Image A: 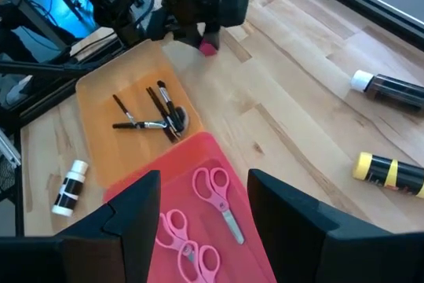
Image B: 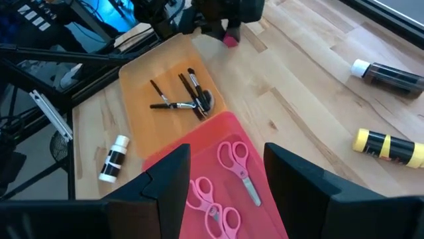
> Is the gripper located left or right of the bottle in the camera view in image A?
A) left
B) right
A) left
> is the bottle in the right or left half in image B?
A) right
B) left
A) right
